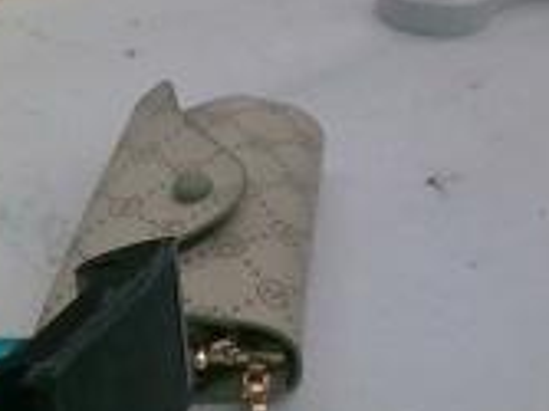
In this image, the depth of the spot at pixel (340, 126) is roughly 11in.
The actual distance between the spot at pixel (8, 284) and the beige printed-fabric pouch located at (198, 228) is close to 3in.
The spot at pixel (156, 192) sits 8in from the camera.
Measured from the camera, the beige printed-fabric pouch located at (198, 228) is 7in away.
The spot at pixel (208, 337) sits 7in from the camera.
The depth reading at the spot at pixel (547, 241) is 9in.
